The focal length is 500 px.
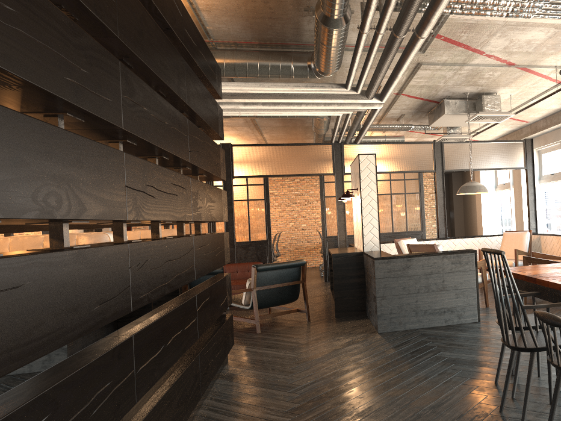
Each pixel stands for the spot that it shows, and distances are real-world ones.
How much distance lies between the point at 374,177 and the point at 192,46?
3291mm

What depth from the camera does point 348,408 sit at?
11.0ft

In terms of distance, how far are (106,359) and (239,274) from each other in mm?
6870

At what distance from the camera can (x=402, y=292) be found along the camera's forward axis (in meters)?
5.39

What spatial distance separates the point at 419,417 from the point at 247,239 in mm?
7936

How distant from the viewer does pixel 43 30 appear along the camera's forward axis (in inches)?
70.9

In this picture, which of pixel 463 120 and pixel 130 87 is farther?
pixel 463 120

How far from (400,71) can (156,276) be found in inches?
127

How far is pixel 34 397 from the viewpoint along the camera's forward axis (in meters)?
1.63

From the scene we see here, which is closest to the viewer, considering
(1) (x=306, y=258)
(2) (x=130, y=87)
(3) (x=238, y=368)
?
(2) (x=130, y=87)

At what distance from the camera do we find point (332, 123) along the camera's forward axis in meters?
9.71

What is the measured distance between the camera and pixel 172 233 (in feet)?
15.3

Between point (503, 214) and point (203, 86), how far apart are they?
1057 centimetres

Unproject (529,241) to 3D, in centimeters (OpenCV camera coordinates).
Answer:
(413, 54, 780)

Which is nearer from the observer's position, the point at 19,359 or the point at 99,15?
the point at 19,359

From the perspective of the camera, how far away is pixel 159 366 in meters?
2.76

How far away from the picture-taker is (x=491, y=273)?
281 cm

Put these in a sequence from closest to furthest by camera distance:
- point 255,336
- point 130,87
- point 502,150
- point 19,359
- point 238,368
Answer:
1. point 19,359
2. point 130,87
3. point 238,368
4. point 255,336
5. point 502,150

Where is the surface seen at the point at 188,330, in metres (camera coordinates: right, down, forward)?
(-0.52, 0.73, 3.37)

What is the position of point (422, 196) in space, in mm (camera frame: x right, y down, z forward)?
(2976, -319, 10561)

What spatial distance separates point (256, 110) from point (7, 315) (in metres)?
5.49

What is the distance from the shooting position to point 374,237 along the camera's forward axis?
6.58m

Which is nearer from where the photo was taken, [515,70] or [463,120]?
[515,70]
